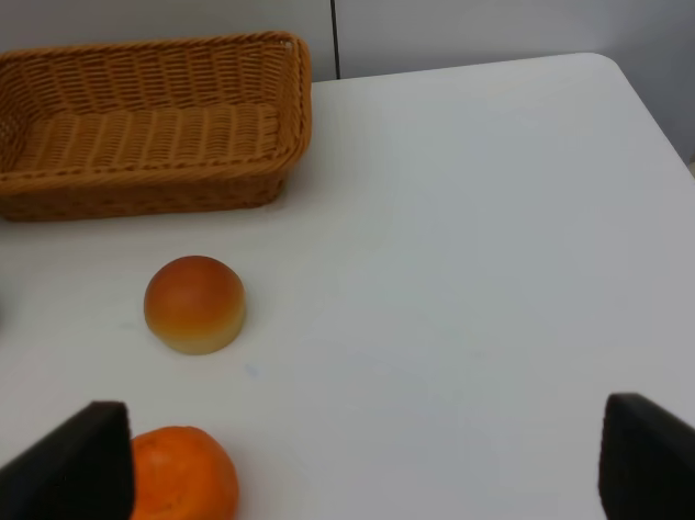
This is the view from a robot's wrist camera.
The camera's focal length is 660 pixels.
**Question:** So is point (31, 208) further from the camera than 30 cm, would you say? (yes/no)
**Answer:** Yes.

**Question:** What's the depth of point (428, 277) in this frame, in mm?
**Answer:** 487 mm.

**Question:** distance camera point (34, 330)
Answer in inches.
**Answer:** 18.9 in.

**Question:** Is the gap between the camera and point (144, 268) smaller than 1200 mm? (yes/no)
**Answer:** Yes.

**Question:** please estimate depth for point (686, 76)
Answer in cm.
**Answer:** 70.3 cm.

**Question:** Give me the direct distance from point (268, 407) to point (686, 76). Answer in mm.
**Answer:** 571 mm.

